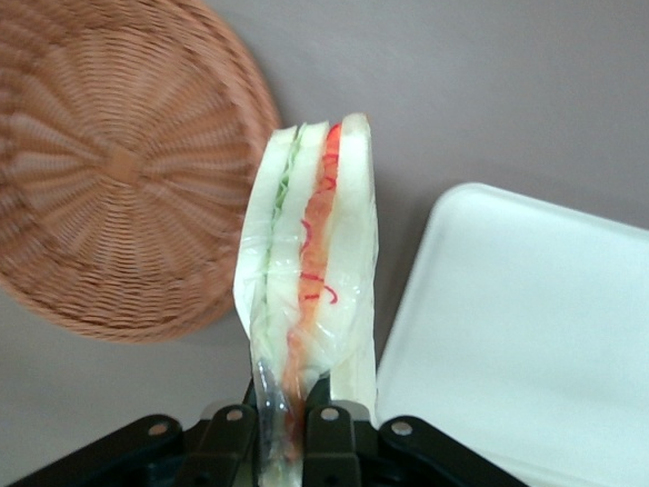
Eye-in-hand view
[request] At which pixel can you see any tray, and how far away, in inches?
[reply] <536, 335>, 15.0 inches
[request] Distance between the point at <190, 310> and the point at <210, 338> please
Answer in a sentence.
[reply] Measured in 3D, the distance from the point at <190, 310> to the point at <210, 338> is 2.8 inches.
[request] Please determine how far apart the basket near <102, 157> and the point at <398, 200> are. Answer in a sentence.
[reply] The real-world distance between the basket near <102, 157> and the point at <398, 200> is approximately 10.1 inches.
